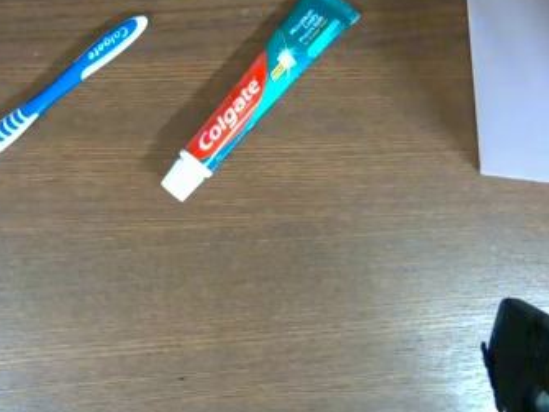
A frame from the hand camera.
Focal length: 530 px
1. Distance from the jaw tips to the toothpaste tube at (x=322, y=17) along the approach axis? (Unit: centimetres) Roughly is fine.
23
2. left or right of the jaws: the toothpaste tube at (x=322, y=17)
right
